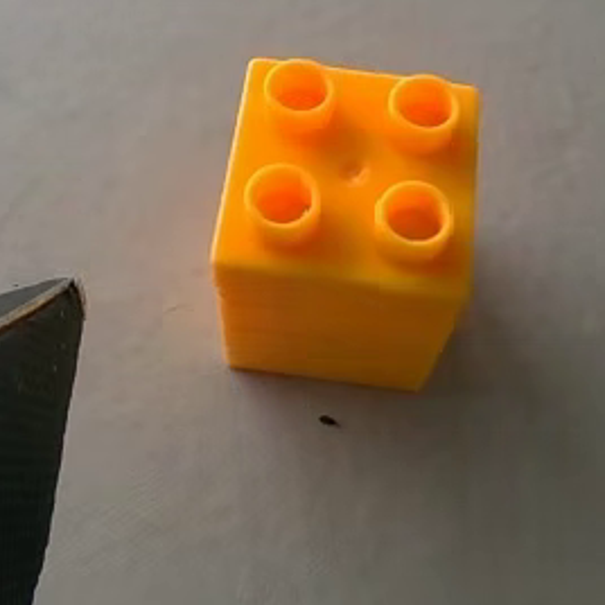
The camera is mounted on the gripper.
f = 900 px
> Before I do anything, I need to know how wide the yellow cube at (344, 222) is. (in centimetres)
About 2.9 centimetres across.
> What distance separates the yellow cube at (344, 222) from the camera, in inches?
It's 4.2 inches away.
